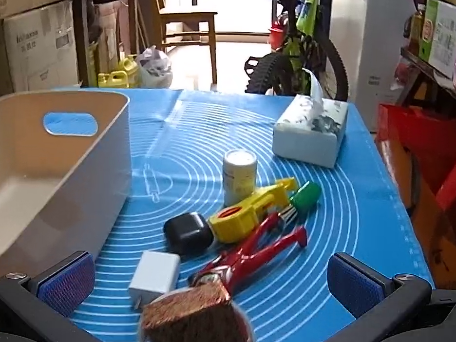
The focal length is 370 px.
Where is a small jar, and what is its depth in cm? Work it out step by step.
Pixel: (238, 174)
Edges: (222, 178), (256, 178)
Apparent size = 256 - 222 = 34 px
True size: about 3.6 cm
Distance = focal length * true size / apparent size = 370 * 3.6 / 34 = 39.2 cm
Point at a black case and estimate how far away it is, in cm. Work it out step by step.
Pixel: (187, 232)
Edges: (166, 242), (211, 228)
Apparent size = sqrt((211 - 166)^2 + (242 - 228)^2) = 47 px
True size: about 4.5 cm
Distance = focal length * true size / apparent size = 370 * 4.5 / 47 = 35.4 cm
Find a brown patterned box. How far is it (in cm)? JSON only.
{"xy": [192, 321], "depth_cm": 20.9}
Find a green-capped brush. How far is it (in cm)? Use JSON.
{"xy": [304, 197], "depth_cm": 38.7}
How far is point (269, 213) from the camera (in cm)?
36.7
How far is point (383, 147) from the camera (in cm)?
75.0
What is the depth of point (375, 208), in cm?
40.1
